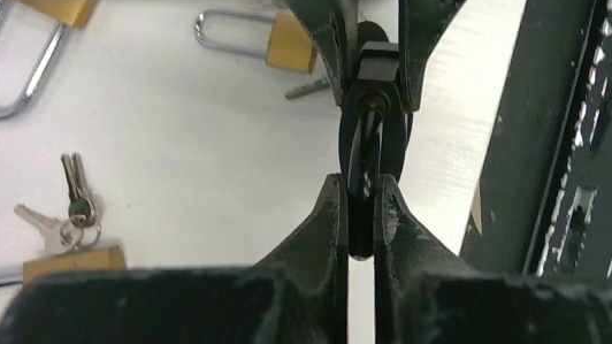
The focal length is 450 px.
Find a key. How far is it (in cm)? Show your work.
Location: (83, 212)
Edge pixels: (75, 153), (84, 228)
Size in pixels = √((84 - 75)² + (228 - 153)²) = 76 px
Real size ≈ 4.4 cm
Distance from the camera = focal length · real size / size in pixels = 450 · 4.4 / 76 = 26.1 cm
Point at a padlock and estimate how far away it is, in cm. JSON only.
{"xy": [290, 47], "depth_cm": 24.7}
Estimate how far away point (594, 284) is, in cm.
3.4
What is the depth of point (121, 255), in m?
0.255
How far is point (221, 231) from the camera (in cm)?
25.7
